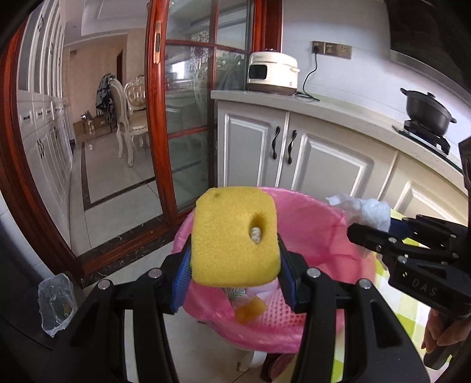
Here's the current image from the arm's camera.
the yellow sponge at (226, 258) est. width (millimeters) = 51
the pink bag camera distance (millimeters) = 281
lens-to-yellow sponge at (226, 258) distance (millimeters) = 97
